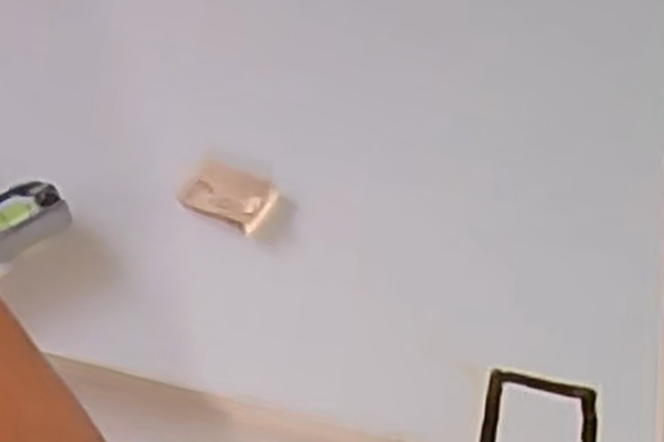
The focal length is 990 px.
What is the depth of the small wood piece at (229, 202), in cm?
58.8
